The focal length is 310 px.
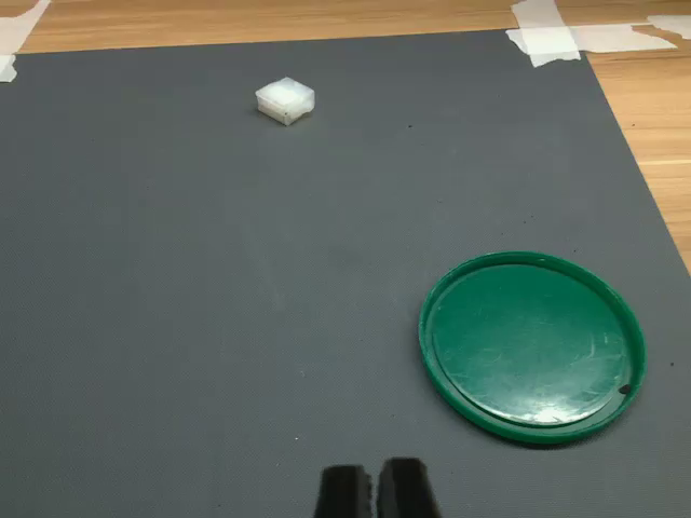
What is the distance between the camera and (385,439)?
0.609 ft

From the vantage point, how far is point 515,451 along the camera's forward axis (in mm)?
144

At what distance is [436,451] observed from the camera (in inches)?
6.67

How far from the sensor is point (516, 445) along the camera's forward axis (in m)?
0.15

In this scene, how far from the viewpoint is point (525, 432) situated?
146 mm

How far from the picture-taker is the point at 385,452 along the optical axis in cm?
17.6

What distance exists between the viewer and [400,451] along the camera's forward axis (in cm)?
17.5
